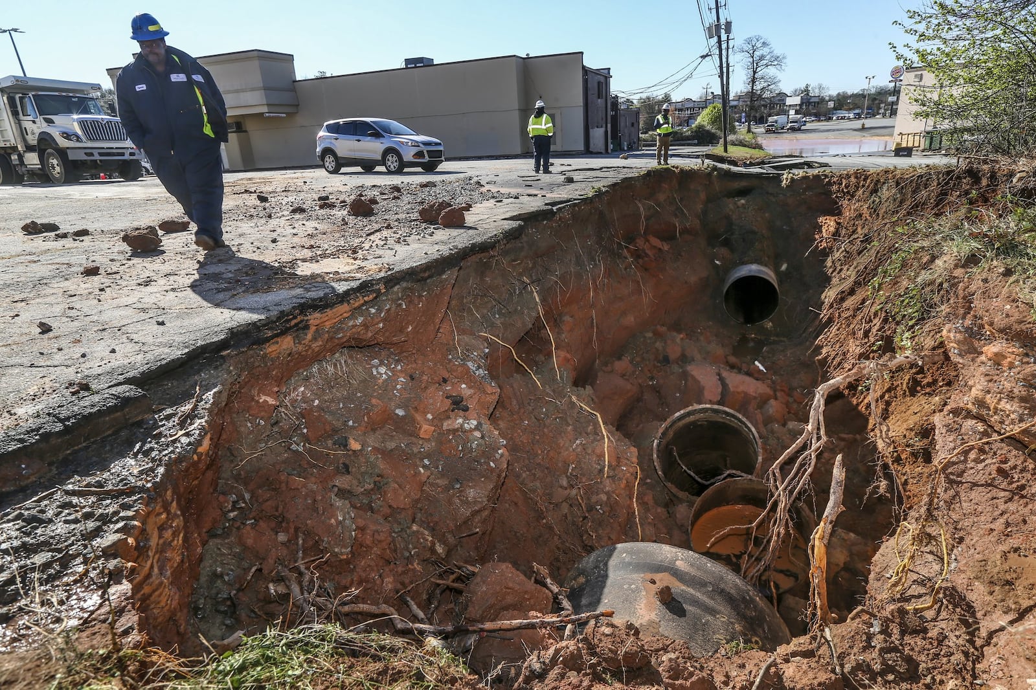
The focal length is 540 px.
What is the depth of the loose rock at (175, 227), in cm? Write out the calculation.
Edges: (157, 226), (189, 224)
Physical size ~ 32.7 cm
Apparent size = sqrt((189 - 157)**2 + (226 - 224)**2) = 32 px
Distance from the camera = focal length * physical size / apparent size = 540 * 32.7 / 32 = 551.8 cm
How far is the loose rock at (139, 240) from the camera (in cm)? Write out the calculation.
Edges: (121, 238), (160, 238)
Physical size ~ 32.8 cm
Apparent size = 160 - 121 = 39 px
Distance from the camera = focal length * physical size / apparent size = 540 * 32.8 / 39 = 454.2 cm
